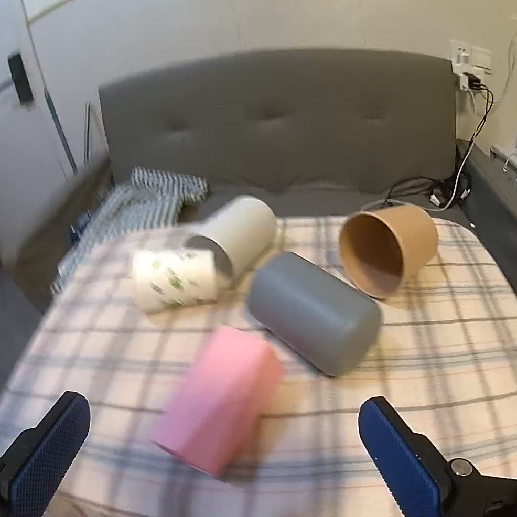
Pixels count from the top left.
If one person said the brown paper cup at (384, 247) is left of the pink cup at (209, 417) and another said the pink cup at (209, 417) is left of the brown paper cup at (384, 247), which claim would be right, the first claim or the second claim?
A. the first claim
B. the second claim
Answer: B
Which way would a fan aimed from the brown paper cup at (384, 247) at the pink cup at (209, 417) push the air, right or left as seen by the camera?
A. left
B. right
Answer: A
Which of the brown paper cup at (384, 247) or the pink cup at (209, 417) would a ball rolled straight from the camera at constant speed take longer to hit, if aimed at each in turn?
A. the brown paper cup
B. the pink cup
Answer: A
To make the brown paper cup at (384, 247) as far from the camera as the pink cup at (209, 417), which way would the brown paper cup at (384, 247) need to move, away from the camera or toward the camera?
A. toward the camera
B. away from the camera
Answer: A
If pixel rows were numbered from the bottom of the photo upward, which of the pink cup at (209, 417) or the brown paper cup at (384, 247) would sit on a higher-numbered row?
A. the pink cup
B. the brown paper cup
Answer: B
